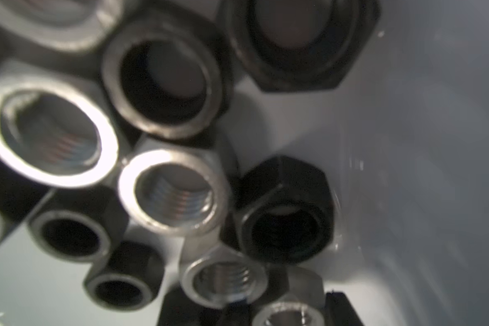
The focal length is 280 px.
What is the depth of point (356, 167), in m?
0.075
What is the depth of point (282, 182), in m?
0.065
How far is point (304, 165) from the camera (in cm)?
7.3
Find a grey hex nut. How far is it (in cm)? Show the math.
Location: (300, 293)
Edges: (252, 305), (323, 305)
Span in pixels = 323 - 252 = 71 px
Real span ~ 2.3 cm
Depth = focal length * real span / span in pixels = 280 * 2.3 / 71 = 9.1 cm
